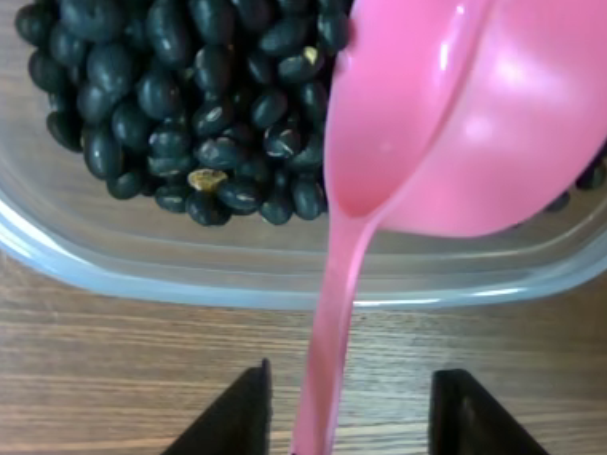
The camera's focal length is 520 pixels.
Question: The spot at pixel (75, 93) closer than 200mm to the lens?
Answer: yep

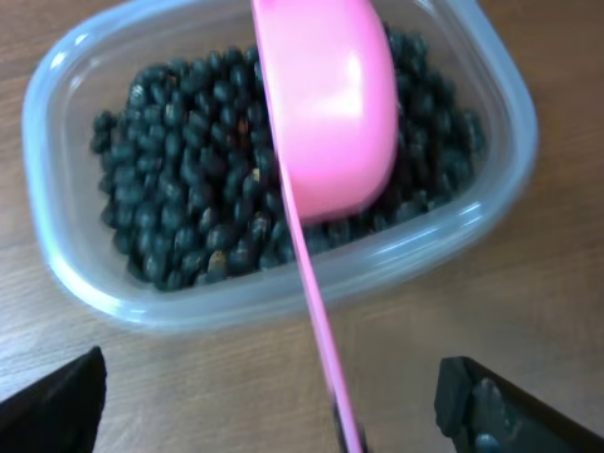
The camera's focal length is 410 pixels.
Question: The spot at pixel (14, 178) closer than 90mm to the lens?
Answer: nope

